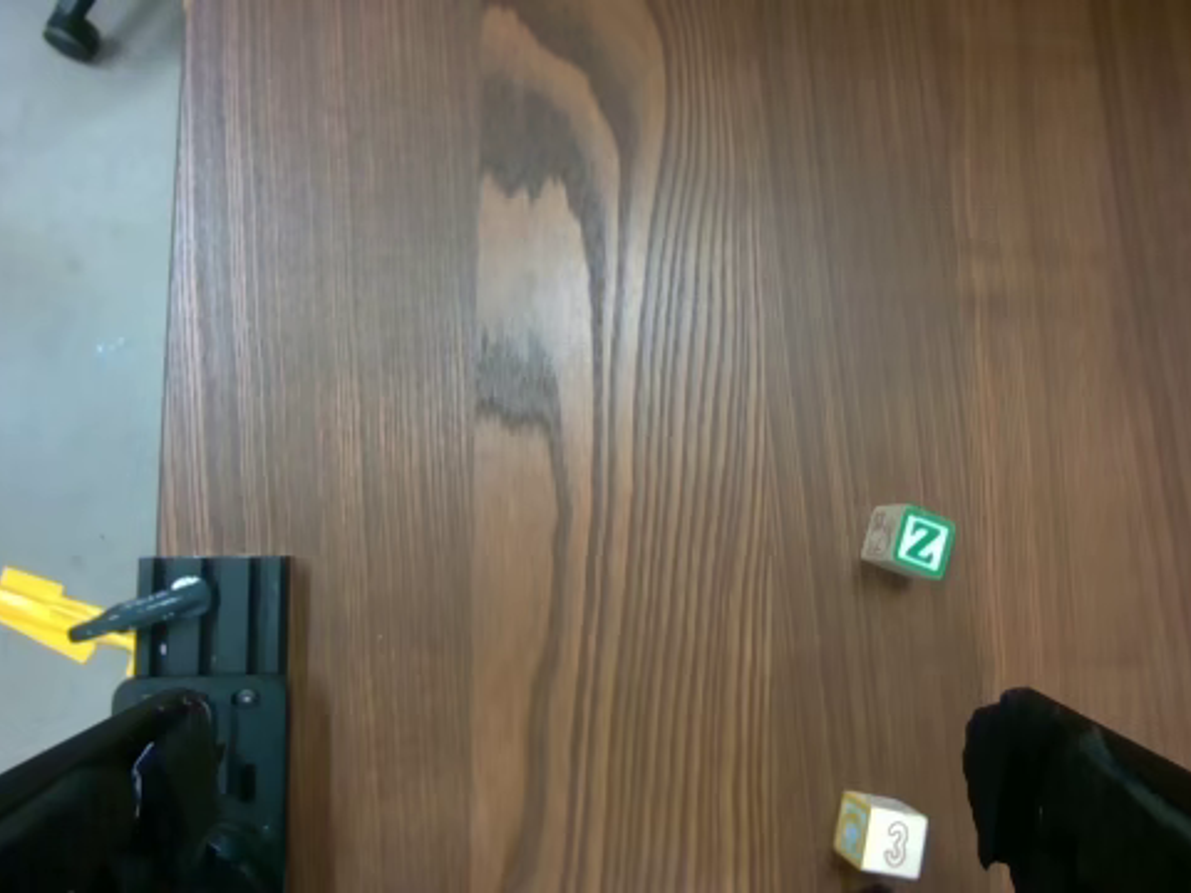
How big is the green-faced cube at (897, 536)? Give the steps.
True size ~ 4.0 cm
Endpoints: (868, 527), (948, 553)
Size in the image = sqrt((948 - 868)**2 + (553 - 527)**2) = 84 px
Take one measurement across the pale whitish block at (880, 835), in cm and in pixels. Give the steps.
True size ~ 4.1 cm
Endpoints: (836, 827), (924, 843)
Size in the image = sqrt((924 - 836)**2 + (843 - 827)**2) = 89 px
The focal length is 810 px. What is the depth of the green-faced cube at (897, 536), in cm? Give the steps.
Depth = focal length * true size / size in the image = 810 * 4.0 / 84 = 38.6 cm
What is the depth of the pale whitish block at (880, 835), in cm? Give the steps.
Depth = focal length * true size / size in the image = 810 * 4.1 / 89 = 37.3 cm
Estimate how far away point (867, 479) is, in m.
0.43
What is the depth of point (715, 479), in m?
0.42
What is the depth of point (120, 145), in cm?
38.4
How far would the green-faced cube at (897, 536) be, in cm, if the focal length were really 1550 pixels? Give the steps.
Depth = focal length * true size / size in the image = 1550 * 4.0 / 84 = 73.8 cm
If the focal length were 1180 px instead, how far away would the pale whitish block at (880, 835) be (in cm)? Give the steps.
Depth = focal length * true size / size in the image = 1180 * 4.1 / 89 = 54.4 cm
